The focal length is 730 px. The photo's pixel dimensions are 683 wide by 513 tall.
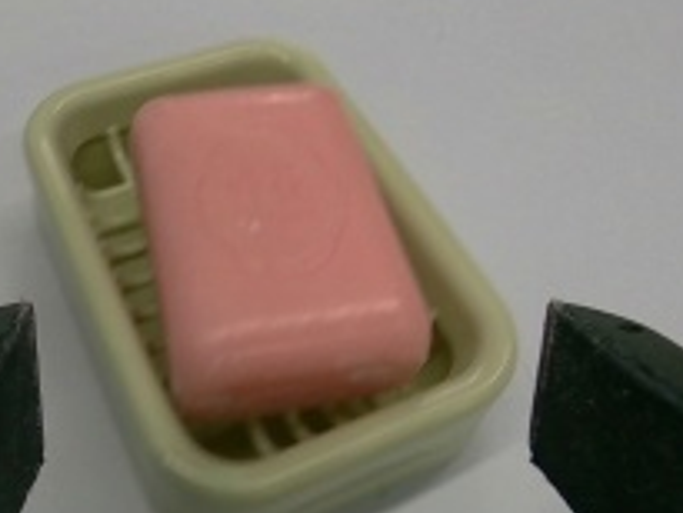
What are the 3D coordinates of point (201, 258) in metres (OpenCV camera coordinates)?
(-0.029, 0.000, 0.146)

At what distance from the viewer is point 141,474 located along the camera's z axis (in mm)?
157

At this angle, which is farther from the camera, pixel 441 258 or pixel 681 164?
pixel 681 164

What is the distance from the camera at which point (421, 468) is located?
16.9 cm

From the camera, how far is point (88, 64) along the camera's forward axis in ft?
0.777

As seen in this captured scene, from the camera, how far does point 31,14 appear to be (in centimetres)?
24.7

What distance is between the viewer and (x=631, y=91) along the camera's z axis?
26.9 centimetres

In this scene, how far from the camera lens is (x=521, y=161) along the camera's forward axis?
0.792ft

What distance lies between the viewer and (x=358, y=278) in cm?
15.0

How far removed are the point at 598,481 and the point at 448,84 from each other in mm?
185

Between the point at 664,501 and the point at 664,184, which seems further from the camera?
the point at 664,184

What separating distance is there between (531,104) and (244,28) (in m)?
0.101

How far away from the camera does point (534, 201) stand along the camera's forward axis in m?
0.232

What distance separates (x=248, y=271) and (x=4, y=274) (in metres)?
0.081

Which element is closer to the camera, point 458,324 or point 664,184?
point 458,324

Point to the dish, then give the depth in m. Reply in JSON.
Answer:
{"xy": [288, 498], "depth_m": 0.139}

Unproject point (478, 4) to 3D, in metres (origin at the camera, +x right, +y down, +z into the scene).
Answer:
(0.048, -0.092, 0.286)

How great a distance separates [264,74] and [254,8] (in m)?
0.073

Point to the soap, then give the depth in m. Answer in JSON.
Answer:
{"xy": [278, 248], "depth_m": 0.150}
